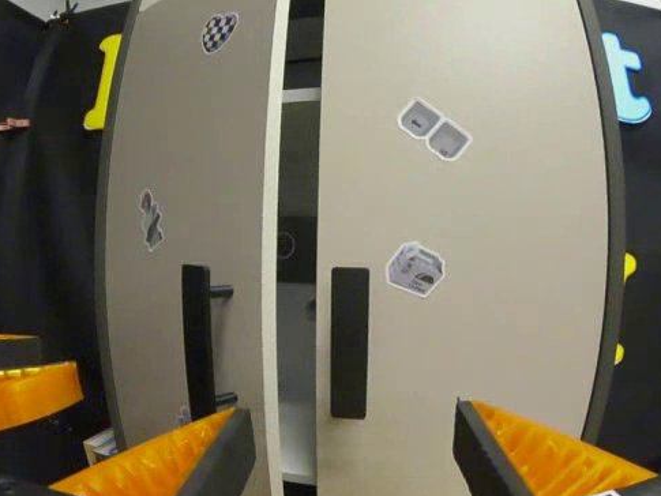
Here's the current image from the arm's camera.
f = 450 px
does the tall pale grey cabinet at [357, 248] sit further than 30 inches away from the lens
No
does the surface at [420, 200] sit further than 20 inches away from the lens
No
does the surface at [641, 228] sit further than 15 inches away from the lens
Yes
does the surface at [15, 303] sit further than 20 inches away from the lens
Yes
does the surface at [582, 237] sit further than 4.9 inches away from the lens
Yes
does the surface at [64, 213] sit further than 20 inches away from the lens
Yes
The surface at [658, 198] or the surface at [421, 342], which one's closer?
The surface at [421, 342] is nearer.
